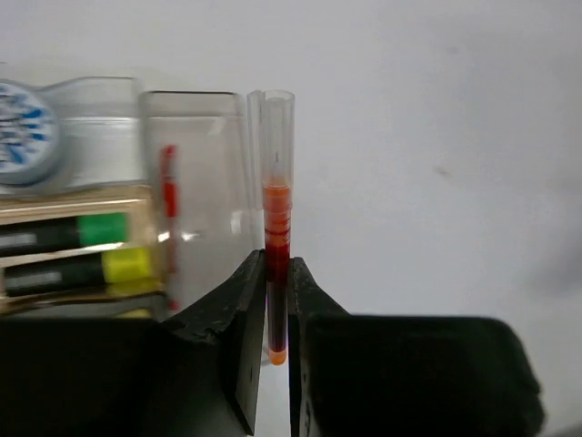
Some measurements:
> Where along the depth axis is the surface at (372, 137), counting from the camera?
Depth: 16 inches.
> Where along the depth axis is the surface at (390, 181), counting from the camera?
Depth: 16 inches.
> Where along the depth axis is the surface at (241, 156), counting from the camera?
Depth: 14 inches.
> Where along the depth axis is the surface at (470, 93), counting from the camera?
Depth: 18 inches.
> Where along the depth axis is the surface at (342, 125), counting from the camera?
Depth: 16 inches.
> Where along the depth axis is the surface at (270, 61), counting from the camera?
Depth: 14 inches.
